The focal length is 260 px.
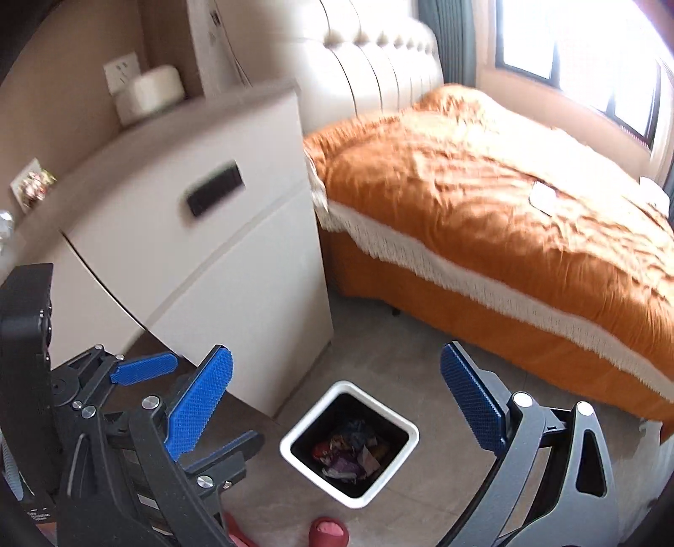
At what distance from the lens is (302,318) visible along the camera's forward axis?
570mm

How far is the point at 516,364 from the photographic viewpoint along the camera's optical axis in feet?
2.014

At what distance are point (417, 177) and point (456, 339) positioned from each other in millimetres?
581

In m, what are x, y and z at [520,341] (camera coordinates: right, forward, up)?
(0.488, 0.544, -0.173)

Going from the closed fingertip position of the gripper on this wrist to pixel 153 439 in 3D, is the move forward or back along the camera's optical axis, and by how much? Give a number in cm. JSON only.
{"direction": "back", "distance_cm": 8.1}

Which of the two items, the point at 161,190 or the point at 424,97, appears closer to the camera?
the point at 161,190

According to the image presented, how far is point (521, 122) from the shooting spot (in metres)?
1.081

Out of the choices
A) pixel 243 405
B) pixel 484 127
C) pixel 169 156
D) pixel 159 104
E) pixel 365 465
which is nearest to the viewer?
pixel 169 156

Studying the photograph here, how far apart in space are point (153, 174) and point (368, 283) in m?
0.651

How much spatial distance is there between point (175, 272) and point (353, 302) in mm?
776

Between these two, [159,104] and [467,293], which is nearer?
[159,104]

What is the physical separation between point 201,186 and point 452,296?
22.68 inches

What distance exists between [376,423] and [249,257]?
17.61 inches

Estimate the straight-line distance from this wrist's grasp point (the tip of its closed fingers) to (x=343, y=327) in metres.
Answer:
0.797

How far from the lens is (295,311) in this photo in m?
0.533

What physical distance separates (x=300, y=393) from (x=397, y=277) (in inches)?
18.54

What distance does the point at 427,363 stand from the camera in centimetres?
79.4

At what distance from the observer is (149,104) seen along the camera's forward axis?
0.933 feet

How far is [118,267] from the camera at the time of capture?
18.6 cm

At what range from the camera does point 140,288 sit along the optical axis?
0.707 ft

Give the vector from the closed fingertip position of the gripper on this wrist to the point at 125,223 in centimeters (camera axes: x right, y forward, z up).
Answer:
(-19.7, 4.9, 8.6)

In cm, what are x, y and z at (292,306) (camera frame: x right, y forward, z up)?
(-8.7, 50.9, -6.0)

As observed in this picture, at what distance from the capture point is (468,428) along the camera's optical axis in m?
0.629

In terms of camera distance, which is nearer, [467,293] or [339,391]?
[339,391]

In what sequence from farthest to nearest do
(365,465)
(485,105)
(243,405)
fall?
(485,105)
(243,405)
(365,465)

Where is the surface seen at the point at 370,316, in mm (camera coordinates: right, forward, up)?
(126, 932, -147)

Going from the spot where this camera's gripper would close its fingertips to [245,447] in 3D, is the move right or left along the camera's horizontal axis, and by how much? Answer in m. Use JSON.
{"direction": "left", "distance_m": 0.049}
